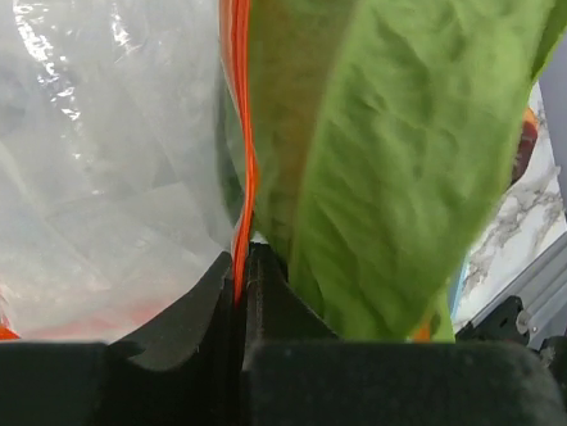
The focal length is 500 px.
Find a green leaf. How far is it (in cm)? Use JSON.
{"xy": [403, 1], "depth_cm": 10.3}
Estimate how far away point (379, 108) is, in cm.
10.7
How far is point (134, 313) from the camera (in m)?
0.334
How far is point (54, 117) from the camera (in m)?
0.316
